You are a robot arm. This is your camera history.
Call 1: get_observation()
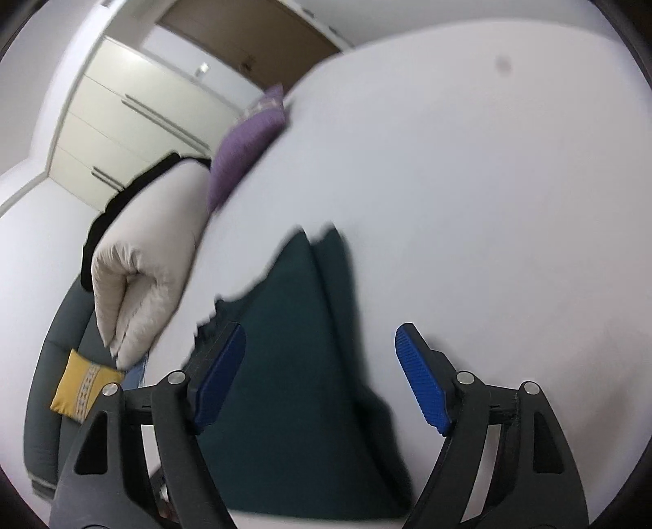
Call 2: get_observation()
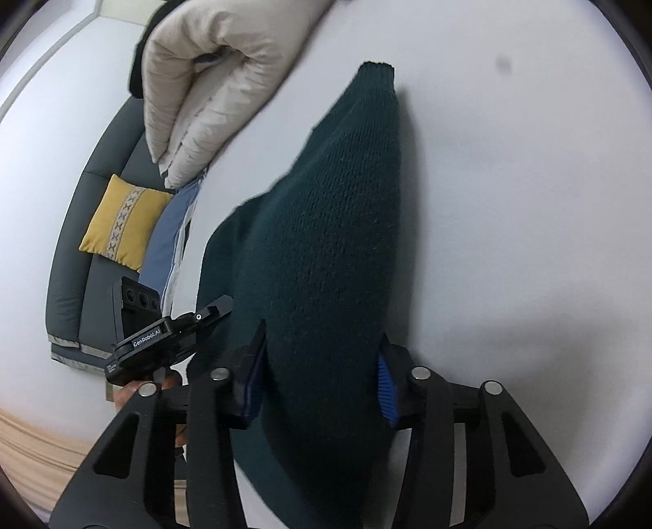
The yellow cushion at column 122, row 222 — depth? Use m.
The range from the camera to the yellow cushion at column 122, row 222 is 0.927 metres.
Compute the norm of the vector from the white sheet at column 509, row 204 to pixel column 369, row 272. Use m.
Measured point to point, the white sheet at column 509, row 204 and pixel column 369, row 272 are 0.066 metres apart.
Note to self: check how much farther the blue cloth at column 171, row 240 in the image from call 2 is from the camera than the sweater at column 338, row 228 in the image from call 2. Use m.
The depth offset of the blue cloth at column 171, row 240 in the image from call 2 relative to the sweater at column 338, row 228 in the image from call 2 is 0.640 metres.
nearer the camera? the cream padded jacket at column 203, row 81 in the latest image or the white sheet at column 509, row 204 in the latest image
Checking the cream padded jacket at column 203, row 81 in the latest image against the white sheet at column 509, row 204 in the latest image, the one with less depth is the white sheet.
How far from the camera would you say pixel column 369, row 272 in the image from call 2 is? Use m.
Measured from the camera, pixel column 369, row 272 in the image from call 2 is 0.102 metres away.
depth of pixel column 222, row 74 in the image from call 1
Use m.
From the look of it, pixel column 222, row 74 in the image from call 1 is 1.897 metres from the camera.
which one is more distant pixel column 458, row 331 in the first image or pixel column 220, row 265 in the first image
As for pixel column 458, row 331 in the first image and pixel column 220, row 265 in the first image, the farther away is pixel column 220, row 265 in the first image.
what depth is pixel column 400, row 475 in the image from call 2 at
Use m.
The camera is separated from pixel column 400, row 475 in the image from call 2 by 0.082 metres.
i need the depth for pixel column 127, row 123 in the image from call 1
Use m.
The estimated depth of pixel column 127, row 123 in the image from call 1 from the camera is 1.618 metres.
